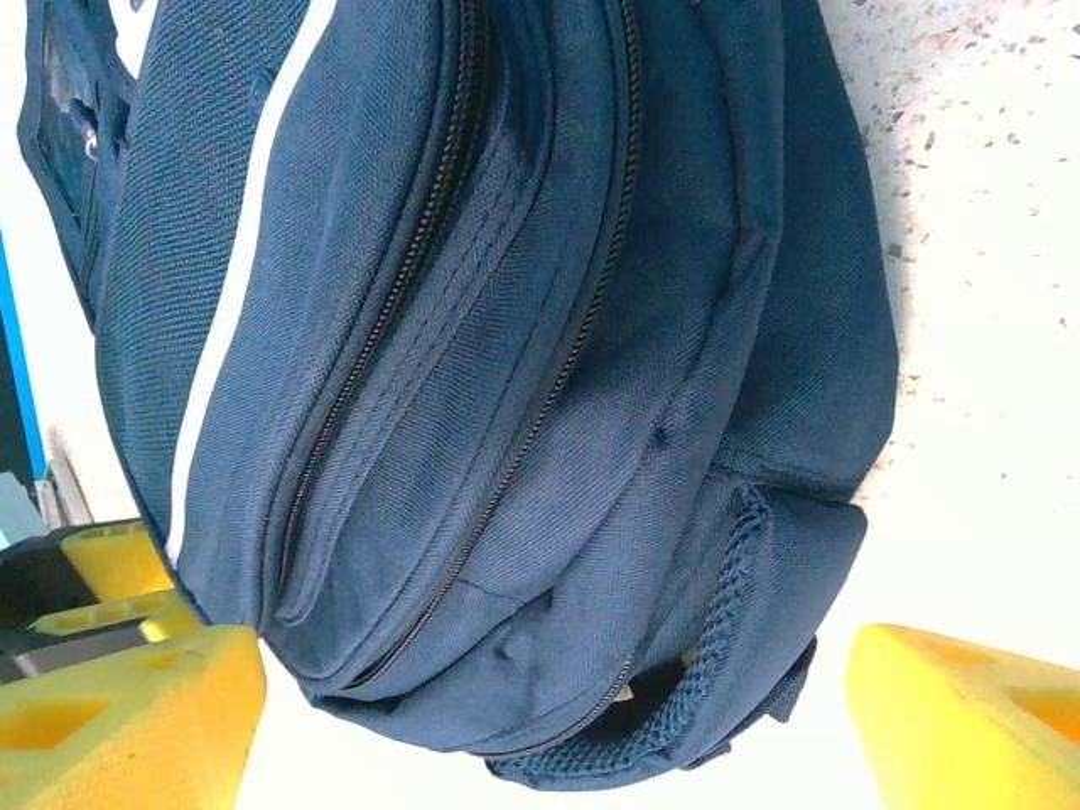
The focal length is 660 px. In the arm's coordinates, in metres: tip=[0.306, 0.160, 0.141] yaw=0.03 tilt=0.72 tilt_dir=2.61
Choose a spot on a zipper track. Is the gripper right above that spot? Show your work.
Zipper track: at (463, 125)
Where the gripper would land: (751, 529)
Gap right in the image ≈ -0.025 m
Gap up in the image ≈ 0.080 m
Image right, in the arm's axes = (cos(yaw), sin(yaw)) = (cos(0.03), sin(0.03)) = (1.000, 0.030)
Image up, in the arm's axes = (-sin(yaw), cos(yaw)) = (-0.030, 1.000)
Move = gap right × image right + gap up × image up = -0.025 × (1.000, 0.030) + 0.080 × (-0.030, 1.000) = (-0.027, 0.079) m
New position = tip + move = (0.306, 0.160) + (-0.027, 0.079) = (0.279, 0.239) m
Distance to move = √((-0.027)² + 0.079²) = 0.083 m
Lined up (within 0.02 m)? 0.083 ≥ 0.02, so no
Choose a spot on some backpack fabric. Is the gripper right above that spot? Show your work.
Backpack fabric: at (485, 302)
Where the gripper would land: (751, 529)
Gap right in the image ≈ -0.028 m
Gap up in the image ≈ 0.052 m
Image right, in the arm's axes = (cos(yaw), sin(yaw)) = (cos(0.03), sin(0.03)) = (1.000, 0.030)
Image up, in the arm's axes = (-sin(yaw), cos(yaw)) = (-0.030, 1.000)
Move = gap right × image right + gap up × image up = -0.028 × (1.000, 0.030) + 0.052 × (-0.030, 1.000) = (-0.030, 0.051) m
New position = tip + move = (0.306, 0.160) + (-0.030, 0.051) = (0.276, 0.211) m
Distance to move = √((-0.030)² + 0.051²) = 0.059 m
Lined up (within 0.02 m)? 0.059 ≥ 0.02, so no
